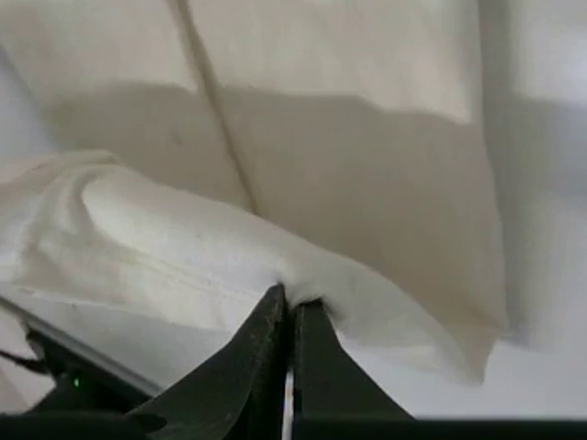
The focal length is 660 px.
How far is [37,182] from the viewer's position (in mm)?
220

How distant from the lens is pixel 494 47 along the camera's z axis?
0.165m

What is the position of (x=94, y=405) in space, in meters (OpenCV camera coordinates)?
(-0.173, 0.161, 0.574)

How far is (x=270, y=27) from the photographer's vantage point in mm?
208

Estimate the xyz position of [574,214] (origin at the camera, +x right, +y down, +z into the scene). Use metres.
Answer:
(0.079, -0.002, 0.179)

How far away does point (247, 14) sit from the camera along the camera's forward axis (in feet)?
0.689

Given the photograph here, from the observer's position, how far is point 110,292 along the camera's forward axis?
203 millimetres

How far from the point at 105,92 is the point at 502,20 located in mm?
189

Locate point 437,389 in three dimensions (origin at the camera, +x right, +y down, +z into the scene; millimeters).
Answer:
(61, 71, 273)

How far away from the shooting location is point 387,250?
235mm

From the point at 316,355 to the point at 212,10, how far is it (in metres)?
0.151

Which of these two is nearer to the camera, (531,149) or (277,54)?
(531,149)

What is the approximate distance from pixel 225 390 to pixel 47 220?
14.2cm

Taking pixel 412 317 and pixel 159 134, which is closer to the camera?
pixel 412 317

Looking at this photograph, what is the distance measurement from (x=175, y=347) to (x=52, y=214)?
0.804 feet

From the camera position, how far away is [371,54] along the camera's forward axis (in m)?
0.189

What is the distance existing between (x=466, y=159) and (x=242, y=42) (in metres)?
0.084

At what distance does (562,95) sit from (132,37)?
166 mm

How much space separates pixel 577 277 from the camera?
0.191 metres

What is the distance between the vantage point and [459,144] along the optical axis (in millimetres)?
188

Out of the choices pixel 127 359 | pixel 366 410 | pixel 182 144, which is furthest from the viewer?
pixel 127 359

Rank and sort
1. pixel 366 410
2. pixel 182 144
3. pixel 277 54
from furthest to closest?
1. pixel 182 144
2. pixel 277 54
3. pixel 366 410

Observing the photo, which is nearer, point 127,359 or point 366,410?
point 366,410
